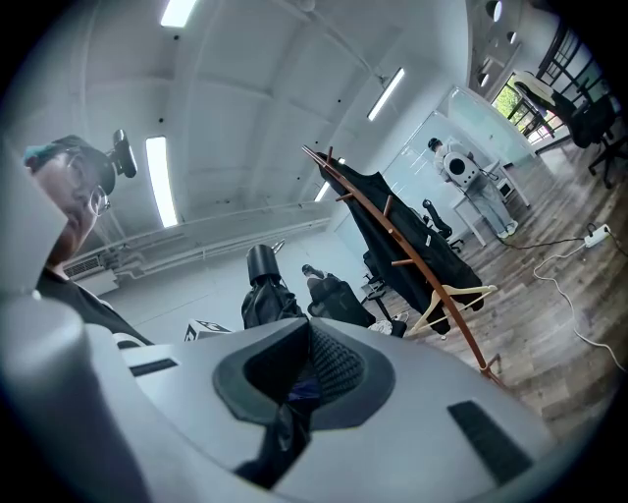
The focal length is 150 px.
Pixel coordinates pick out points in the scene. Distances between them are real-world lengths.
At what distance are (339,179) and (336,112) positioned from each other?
3.375m

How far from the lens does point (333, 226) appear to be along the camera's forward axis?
16.900 feet

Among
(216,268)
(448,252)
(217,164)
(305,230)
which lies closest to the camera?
(448,252)

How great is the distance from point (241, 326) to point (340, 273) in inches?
117.13

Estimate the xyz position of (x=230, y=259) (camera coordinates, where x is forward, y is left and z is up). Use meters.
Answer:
(3.013, 1.850, -0.249)

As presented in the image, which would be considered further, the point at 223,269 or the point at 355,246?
the point at 355,246

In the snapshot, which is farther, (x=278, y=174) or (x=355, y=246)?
(x=355, y=246)

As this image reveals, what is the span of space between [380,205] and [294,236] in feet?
12.476

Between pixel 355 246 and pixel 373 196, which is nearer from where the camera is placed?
pixel 373 196

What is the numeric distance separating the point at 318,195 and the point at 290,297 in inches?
142.51

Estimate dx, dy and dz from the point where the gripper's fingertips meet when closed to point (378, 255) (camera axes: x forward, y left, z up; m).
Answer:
(0.603, -0.330, 0.016)

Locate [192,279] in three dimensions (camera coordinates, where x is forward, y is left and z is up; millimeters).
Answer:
(2410, 2381, -608)

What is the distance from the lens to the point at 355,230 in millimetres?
4571

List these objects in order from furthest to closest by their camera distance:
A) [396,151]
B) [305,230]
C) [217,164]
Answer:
[305,230] → [396,151] → [217,164]

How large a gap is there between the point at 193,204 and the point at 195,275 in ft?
4.900

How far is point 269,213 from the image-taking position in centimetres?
371.5

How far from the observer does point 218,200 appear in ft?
9.612

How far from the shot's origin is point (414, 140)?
2.758 meters

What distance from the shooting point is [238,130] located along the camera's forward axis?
202.9 centimetres

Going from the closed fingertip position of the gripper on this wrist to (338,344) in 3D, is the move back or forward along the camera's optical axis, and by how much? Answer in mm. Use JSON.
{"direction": "back", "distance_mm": 31}

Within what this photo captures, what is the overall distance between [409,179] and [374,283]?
304.8 centimetres

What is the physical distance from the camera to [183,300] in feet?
7.029

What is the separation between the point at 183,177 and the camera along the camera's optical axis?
204.3 cm

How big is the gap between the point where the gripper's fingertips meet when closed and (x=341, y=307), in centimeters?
152.5

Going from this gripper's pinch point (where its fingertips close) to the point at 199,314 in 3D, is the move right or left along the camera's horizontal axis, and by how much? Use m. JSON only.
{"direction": "left", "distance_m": 2.066}

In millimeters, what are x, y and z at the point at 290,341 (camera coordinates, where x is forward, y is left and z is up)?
(85, 15, -59)

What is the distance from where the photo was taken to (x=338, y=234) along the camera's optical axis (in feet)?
16.853
